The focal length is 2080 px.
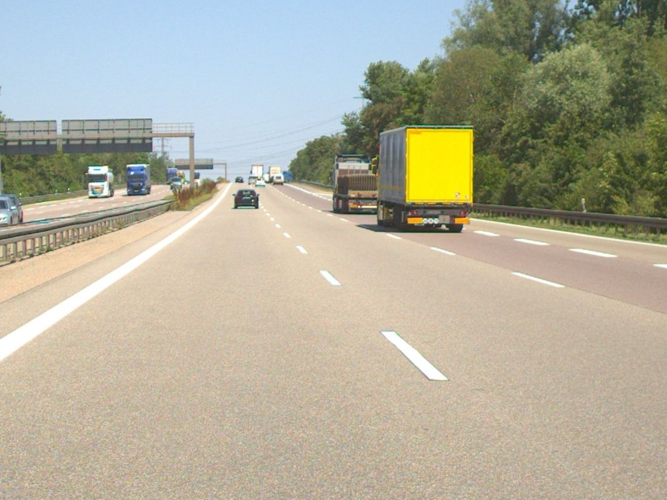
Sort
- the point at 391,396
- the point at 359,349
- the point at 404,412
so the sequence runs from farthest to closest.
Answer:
the point at 359,349 > the point at 391,396 > the point at 404,412

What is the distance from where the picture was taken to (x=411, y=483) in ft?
36.0

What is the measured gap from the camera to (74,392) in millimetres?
15666

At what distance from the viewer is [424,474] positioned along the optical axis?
1136 cm

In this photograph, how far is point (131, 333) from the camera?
22457mm

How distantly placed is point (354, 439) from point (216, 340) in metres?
8.55

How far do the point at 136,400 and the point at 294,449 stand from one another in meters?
3.07

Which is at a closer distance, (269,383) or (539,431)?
(539,431)

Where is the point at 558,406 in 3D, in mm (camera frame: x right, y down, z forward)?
(1628, 1130, 15146)

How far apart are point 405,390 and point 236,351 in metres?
3.89

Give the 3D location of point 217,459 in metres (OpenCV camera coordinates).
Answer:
(-0.67, 1.20, 11.97)

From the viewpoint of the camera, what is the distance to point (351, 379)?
17178 mm

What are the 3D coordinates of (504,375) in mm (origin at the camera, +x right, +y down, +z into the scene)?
(1451, 1060, 17726)

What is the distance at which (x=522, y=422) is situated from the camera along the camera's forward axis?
14158 millimetres

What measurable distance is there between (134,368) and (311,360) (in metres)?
1.89

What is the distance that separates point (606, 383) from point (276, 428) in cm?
435

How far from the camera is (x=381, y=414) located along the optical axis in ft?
47.1

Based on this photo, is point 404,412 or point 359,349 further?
point 359,349

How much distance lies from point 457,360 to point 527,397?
3.38m

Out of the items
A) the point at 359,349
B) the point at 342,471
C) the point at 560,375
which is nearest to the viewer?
the point at 342,471

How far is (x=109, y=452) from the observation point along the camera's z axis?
12.1 m

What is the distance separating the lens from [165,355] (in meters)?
19.5
